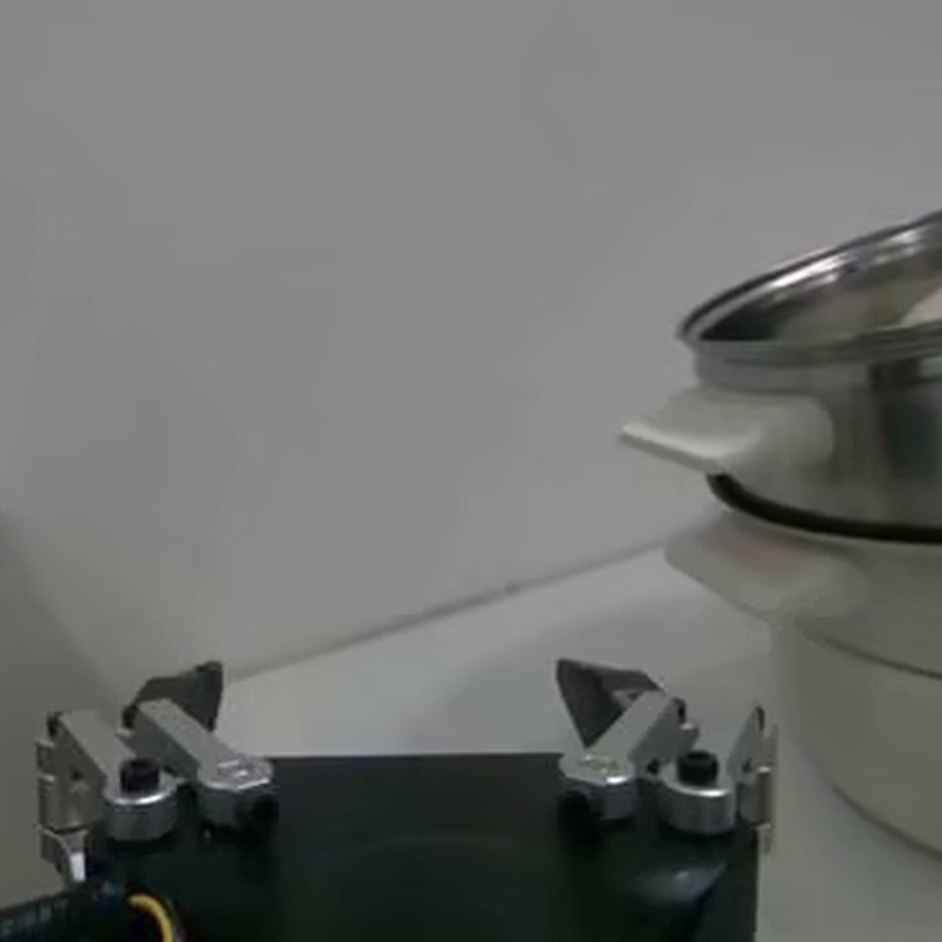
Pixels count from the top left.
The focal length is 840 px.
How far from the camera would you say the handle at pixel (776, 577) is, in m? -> Around 0.307 m.
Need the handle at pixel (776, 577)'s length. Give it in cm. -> Approximately 8.3 cm.
